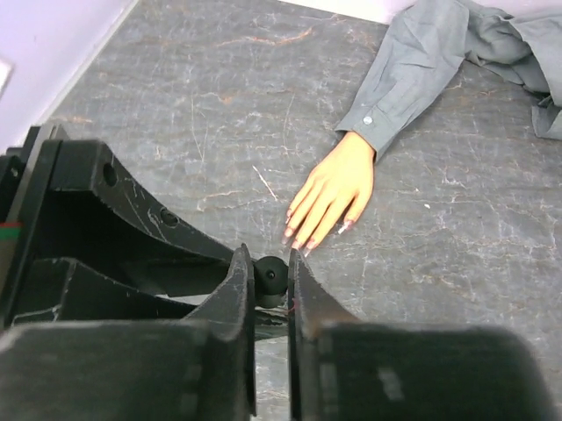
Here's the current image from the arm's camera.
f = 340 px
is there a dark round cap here Yes
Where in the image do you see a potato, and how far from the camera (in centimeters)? Not in the image
